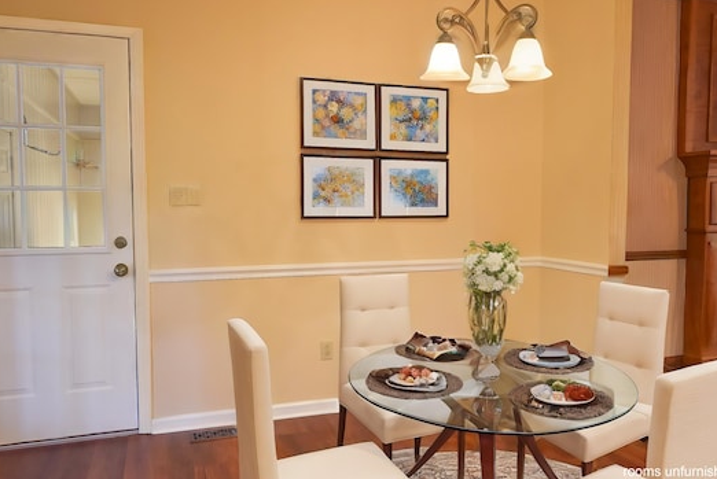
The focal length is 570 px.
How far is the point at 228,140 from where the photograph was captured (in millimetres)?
3227

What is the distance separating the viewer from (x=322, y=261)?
344 centimetres

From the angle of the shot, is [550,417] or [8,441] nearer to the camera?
[550,417]

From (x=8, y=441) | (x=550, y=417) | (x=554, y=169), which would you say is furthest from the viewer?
(x=554, y=169)

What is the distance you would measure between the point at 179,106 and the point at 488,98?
193 cm

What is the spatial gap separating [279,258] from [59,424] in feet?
4.76

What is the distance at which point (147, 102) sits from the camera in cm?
309

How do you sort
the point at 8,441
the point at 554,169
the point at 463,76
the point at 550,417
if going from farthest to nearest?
1. the point at 554,169
2. the point at 8,441
3. the point at 463,76
4. the point at 550,417

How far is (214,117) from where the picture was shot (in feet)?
10.5

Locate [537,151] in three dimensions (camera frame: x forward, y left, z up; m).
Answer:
(3.88, -1.22, 0.60)

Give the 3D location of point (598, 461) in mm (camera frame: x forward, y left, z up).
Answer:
(2866, -1218, -1130)

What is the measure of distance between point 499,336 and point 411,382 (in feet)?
1.31

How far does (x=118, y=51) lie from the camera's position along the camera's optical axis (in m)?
3.03

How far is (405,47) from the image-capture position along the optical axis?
3.54m

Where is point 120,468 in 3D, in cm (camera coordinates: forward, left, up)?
(277, 115, -111)

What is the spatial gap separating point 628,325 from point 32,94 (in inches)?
121

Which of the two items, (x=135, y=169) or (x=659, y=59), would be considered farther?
(x=659, y=59)

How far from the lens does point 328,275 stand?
3.45 meters

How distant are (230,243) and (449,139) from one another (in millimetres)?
1529

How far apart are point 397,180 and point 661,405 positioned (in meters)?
2.46

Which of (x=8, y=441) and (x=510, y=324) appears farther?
(x=510, y=324)

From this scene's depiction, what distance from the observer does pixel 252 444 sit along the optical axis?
1.56m

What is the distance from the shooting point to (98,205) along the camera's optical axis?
10.0ft
